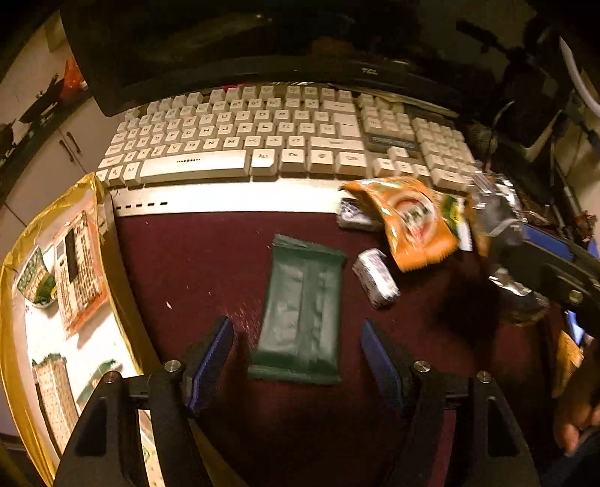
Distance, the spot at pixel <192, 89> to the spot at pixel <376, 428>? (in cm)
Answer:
36.6 centimetres.
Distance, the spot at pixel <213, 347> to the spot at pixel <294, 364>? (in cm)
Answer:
5.2 centimetres.
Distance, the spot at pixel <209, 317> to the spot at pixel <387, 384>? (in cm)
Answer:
11.2 centimetres.
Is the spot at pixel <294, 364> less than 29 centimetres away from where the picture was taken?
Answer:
Yep.
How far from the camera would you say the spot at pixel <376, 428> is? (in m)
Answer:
0.105 metres.
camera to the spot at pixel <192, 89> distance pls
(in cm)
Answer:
20.1 centimetres.
